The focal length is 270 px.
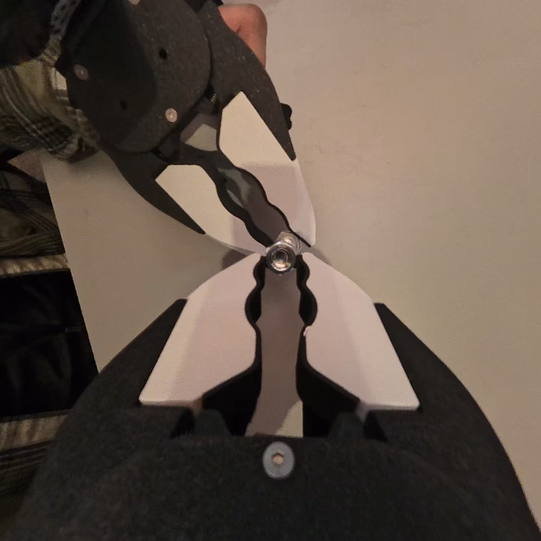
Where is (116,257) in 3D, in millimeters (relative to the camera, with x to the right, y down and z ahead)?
(-156, -13, 278)

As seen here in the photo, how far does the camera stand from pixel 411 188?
0.767 ft

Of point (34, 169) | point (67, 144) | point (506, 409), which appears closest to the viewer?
point (506, 409)

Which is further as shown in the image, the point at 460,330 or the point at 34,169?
the point at 34,169

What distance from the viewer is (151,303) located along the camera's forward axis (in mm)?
271

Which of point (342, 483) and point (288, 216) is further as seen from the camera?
point (288, 216)

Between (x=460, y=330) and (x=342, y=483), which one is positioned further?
(x=460, y=330)

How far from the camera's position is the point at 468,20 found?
0.229 meters

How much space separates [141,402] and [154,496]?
0.074ft

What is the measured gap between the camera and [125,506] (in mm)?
43

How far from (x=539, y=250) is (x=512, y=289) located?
3.9 centimetres

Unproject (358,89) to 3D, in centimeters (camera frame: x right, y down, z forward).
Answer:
(8.1, -16.5, 24.3)

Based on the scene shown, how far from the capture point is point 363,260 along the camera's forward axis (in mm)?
239

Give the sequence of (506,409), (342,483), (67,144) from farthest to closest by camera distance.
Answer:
1. (67,144)
2. (506,409)
3. (342,483)

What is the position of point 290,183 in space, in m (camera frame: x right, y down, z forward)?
(0.011, -0.049, 0.150)

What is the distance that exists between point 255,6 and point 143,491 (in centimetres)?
20.0

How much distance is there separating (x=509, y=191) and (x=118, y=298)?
375 mm

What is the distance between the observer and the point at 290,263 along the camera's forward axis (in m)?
0.139

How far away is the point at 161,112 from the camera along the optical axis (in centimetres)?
13.5

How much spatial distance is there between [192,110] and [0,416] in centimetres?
31.9

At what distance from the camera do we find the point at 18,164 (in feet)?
1.233

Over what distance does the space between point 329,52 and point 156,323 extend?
0.287 m

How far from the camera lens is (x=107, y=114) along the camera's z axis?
0.451 ft
